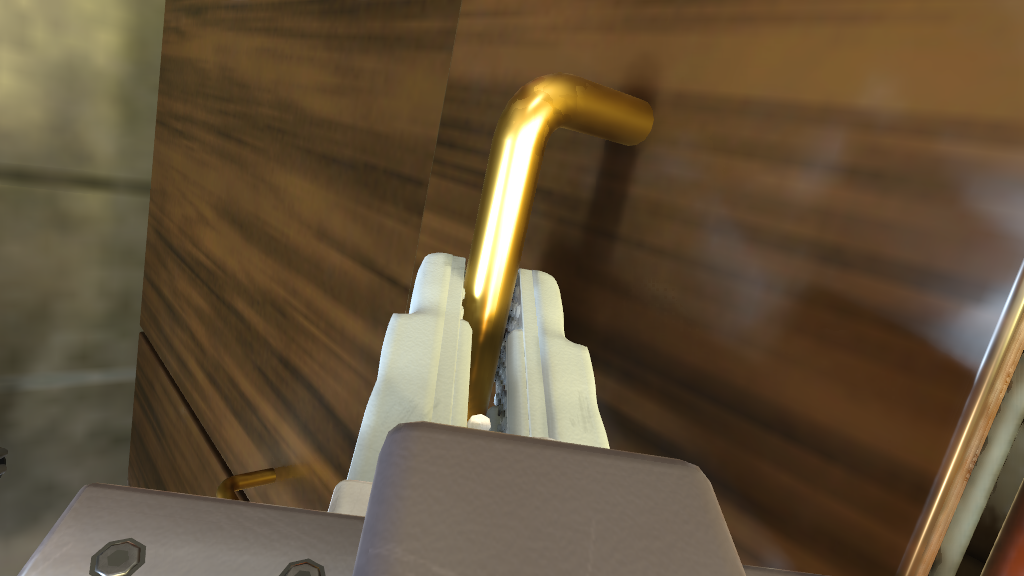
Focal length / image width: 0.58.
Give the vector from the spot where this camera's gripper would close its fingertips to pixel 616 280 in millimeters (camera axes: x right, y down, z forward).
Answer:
(36, -7, 4)

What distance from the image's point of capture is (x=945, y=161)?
0.356ft

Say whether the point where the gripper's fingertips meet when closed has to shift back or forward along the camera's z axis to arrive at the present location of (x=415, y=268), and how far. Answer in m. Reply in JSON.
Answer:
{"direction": "forward", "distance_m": 0.074}

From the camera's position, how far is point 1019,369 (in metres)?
0.432

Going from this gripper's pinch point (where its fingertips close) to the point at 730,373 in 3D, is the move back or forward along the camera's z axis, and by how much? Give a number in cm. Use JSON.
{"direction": "back", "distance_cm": 2.0}

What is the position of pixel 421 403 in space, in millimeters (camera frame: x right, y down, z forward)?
(-15, 19, 101)

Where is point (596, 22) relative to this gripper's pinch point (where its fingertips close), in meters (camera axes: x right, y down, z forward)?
(0.031, -0.078, 0.009)

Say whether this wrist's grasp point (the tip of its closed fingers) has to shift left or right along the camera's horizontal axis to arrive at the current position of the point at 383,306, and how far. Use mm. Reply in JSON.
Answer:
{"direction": "left", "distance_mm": 70}

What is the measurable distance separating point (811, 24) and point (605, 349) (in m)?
0.089

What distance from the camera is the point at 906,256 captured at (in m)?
0.113

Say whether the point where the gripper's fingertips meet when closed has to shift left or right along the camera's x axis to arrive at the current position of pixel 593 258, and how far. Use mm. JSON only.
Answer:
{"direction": "right", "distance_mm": 30}

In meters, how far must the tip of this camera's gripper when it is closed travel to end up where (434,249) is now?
0.071

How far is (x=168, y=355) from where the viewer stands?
2.388ft

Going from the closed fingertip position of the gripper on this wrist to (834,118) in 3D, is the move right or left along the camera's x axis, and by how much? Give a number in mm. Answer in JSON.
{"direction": "right", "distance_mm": 73}

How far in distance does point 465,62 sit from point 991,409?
0.175 metres

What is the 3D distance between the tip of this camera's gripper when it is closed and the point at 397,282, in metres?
0.207

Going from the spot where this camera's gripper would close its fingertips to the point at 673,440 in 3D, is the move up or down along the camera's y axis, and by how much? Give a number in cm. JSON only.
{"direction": "down", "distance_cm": 3.2}

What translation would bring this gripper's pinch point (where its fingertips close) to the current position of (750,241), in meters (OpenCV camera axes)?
(0.061, -0.015, -0.023)

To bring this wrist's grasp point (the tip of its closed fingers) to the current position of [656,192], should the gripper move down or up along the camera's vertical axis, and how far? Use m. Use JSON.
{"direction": "up", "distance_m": 0.029}

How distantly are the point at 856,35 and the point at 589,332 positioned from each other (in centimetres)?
9.2
